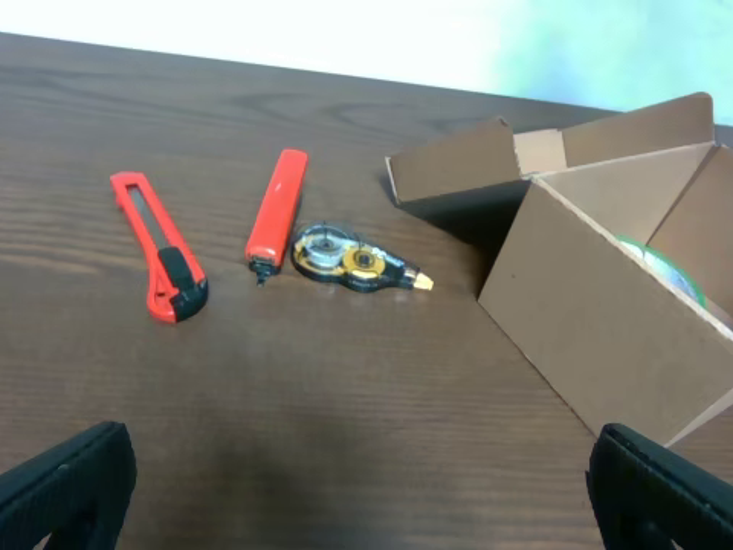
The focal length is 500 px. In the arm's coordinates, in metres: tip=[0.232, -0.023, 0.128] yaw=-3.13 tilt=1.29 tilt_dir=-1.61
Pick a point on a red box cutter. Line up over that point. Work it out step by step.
Red box cutter: at (158, 262)
Spot straight below the gripper: below the image
Gap right in the image ≈ -0.101 m
Gap up in the image ≈ 0.179 m
Image right, in the arm's axes = (cos(yaw), sin(yaw)) = (cos(-3.13), sin(-3.13)) = (-1.000, -0.012)
Image up, in the arm's axes = (-sin(yaw), cos(yaw)) = (0.012, -1.000)
Move = gap right × image right + gap up × image up = -0.101 × (-1.000, -0.012) + 0.179 × (0.012, -1.000) = (0.103, -0.178) m
Target = tip + move = (0.232, -0.023) + (0.103, -0.178) = (0.335, -0.201) m
Length of the move = √(0.103² + (-0.178)²) = 0.206 m
Lined up before moving (within 0.02 m)? 0.206 ≥ 0.02, so no
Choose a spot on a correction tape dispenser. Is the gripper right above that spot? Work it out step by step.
Correction tape dispenser: at (350, 262)
Spot straight below the gripper: below the image
Gap right in the image ≈ 0.016 m
Gap up in the image ≈ 0.199 m
Image right, in the arm's axes = (cos(yaw), sin(yaw)) = (cos(-3.13), sin(-3.13)) = (-1.000, -0.012)
Image up, in the arm's axes = (-sin(yaw), cos(yaw)) = (0.012, -1.000)
Move = gap right × image right + gap up × image up = 0.016 × (-1.000, -0.012) + 0.199 × (0.012, -1.000) = (-0.014, -0.199) m
Target = tip + move = (0.232, -0.023) + (-0.014, -0.199) = (0.218, -0.222) m
Length of the move = √((-0.014)² + (-0.199)²) = 0.199 m
Lined up (within 0.02 m)? 0.199 ≥ 0.02, so no
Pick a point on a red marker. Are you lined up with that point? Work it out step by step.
Red marker: at (275, 207)
Spot straight below the gripper: below the image
Gap right in the image ≈ -0.036 m
Gap up in the image ≈ 0.217 m
Image right, in the arm's axes = (cos(yaw), sin(yaw)) = (cos(-3.13), sin(-3.13)) = (-1.000, -0.012)
Image up, in the arm's axes = (-sin(yaw), cos(yaw)) = (0.012, -1.000)
Move = gap right × image right + gap up × image up = -0.036 × (-1.000, -0.012) + 0.217 × (0.012, -1.000) = (0.039, -0.217) m
Target = tip + move = (0.232, -0.023) + (0.039, -0.217) = (0.271, -0.240) m
Length of the move = √(0.039² + (-0.217)²) = 0.220 m
Lined up (within 0.02 m)? 0.220 ≥ 0.02, so no
